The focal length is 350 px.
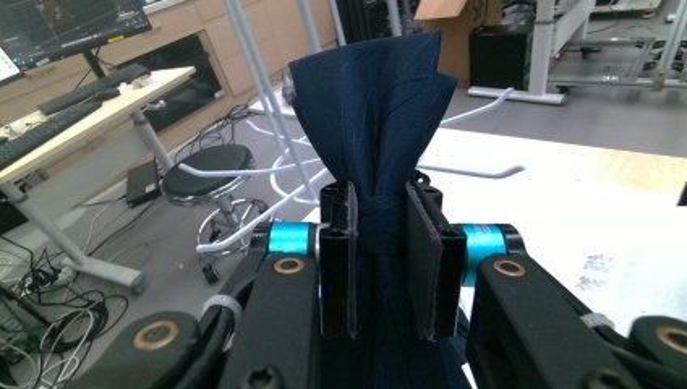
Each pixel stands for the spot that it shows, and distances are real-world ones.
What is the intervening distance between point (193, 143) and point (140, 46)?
0.672 m

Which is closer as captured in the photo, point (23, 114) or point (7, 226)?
point (23, 114)

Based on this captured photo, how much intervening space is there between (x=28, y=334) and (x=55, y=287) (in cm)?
31.7

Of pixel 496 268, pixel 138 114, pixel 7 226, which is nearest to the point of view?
pixel 496 268

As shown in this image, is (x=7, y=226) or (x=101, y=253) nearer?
(x=101, y=253)

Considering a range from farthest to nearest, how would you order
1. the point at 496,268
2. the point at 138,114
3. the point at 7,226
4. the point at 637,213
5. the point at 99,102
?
1. the point at 7,226
2. the point at 138,114
3. the point at 99,102
4. the point at 637,213
5. the point at 496,268

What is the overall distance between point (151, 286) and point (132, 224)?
54.8 centimetres

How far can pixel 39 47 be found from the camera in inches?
52.00

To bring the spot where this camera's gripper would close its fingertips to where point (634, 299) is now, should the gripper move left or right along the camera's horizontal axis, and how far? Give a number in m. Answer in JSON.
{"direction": "right", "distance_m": 0.255}

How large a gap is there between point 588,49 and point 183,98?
2663 millimetres

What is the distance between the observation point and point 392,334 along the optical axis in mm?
87

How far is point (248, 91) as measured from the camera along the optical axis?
111.72 inches

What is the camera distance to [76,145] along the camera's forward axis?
1.094 meters

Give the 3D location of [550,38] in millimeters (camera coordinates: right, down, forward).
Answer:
(991, -752, 1677)

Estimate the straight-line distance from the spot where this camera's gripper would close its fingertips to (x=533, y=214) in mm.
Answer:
378

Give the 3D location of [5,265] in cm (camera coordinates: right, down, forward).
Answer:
(-166.8, 34.7, 172.5)

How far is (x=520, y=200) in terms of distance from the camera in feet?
1.461

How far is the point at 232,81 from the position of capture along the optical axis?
8.889ft

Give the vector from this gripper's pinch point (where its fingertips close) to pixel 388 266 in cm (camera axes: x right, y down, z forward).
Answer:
(0.2, 1.2, -2.0)

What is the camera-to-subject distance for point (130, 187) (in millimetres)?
2040

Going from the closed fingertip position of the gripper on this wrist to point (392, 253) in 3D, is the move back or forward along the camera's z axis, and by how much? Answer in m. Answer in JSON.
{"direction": "back", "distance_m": 0.019}

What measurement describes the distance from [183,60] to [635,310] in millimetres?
2692

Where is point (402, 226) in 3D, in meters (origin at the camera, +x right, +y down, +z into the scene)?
(0.016, 0.009, 0.097)

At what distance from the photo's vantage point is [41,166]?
3.345ft

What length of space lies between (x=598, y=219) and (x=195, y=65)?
2.634 metres

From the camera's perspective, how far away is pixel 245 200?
152.7cm

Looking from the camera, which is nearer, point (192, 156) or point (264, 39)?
point (192, 156)
